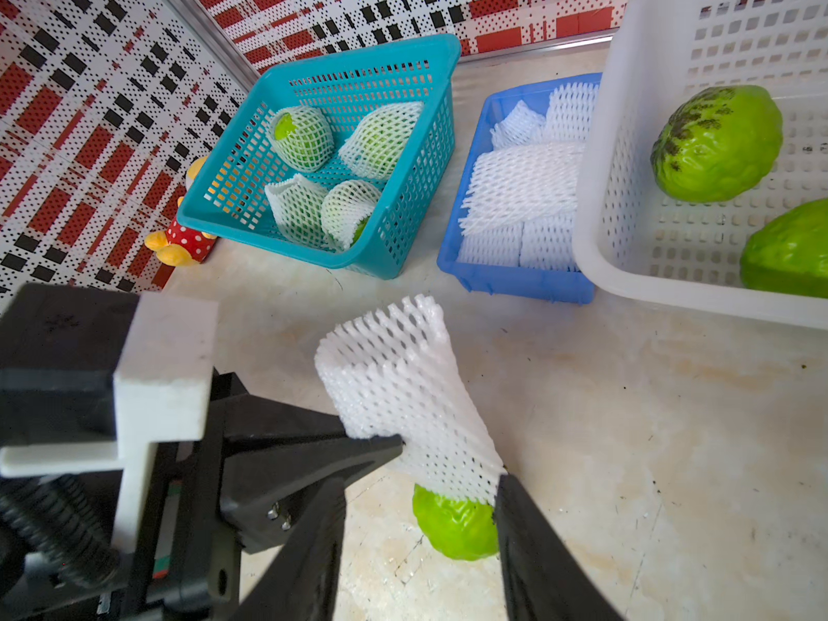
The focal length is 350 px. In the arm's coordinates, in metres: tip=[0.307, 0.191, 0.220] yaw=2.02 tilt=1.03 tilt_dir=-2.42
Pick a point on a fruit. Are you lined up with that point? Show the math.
Fruit: at (718, 145)
Where the gripper would land, going straight down: (529, 510)
Error right in the image ≈ 0.166 m
Error up in the image ≈ 0.202 m
Image right, in the arm's axes = (cos(yaw), sin(yaw)) = (cos(2.02), sin(2.02)) = (-0.434, 0.901)
Image up, in the arm's axes = (-sin(yaw), cos(yaw)) = (-0.901, -0.434)
Move = error right · image right + error up · image up = 0.166 · (-0.434, 0.901) + 0.202 · (-0.901, -0.434) = (-0.254, 0.062) m
Goal = tip + move = (0.307, 0.191) + (-0.254, 0.062) = (0.053, 0.253) m
Distance to move = √((-0.254)² + 0.062²) = 0.261 m
Lined up (within 0.02 m)? 0.261 ≥ 0.02, so no
